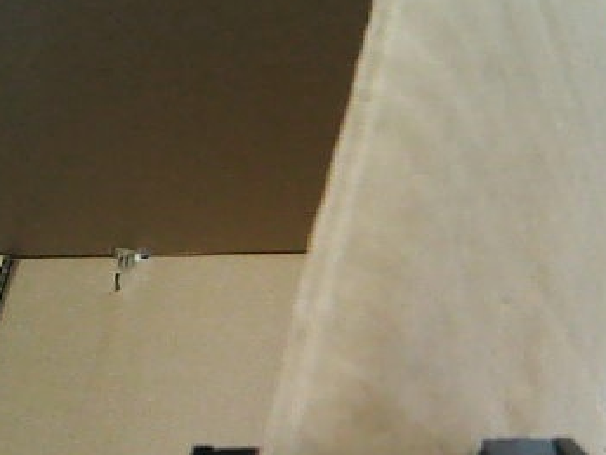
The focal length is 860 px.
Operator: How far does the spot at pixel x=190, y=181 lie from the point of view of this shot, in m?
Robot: I'd estimate 0.33 meters.
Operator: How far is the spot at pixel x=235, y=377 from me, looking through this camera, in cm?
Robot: The spot at pixel x=235, y=377 sits about 36 centimeters away.
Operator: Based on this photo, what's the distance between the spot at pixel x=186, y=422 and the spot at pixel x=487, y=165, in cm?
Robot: Roughly 26 centimeters in a straight line.
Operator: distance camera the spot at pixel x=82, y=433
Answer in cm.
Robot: Depth: 37 centimeters.
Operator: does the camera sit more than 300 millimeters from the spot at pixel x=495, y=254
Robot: no
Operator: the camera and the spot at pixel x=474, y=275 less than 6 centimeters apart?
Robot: no
